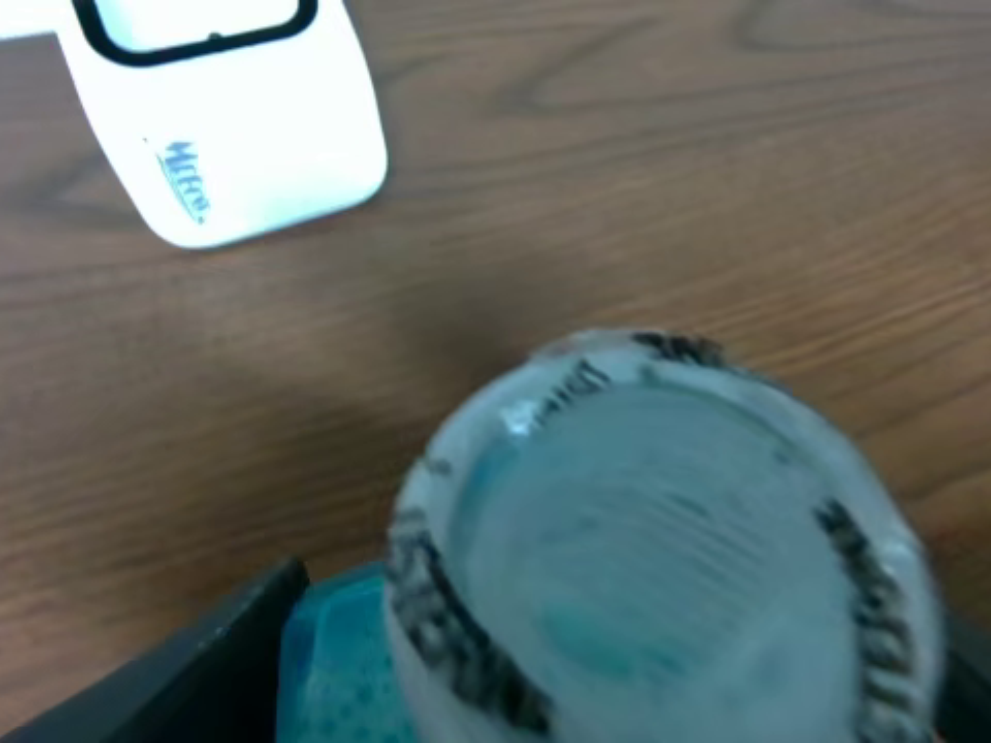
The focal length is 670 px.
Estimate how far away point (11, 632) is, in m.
0.19
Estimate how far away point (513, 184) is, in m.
0.28
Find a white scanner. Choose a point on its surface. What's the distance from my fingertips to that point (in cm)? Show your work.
Where the fingertips would meet: at (554, 614), depth ≈ 9.5 cm
White scanner: at (224, 85), depth ≈ 21.1 cm
Forward = object depth - fingertip depth = 21.1 - 9.5 = 11.6 cm
Right of the fingertips ≈ -10.5 cm
Down from the fingertips ≈ -12.5 cm
Straight-line distance = √(forward² + right² + down²) = √(11.6² + (-10.5)² + (-12.5)²) = 20.0 cm
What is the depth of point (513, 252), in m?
0.27
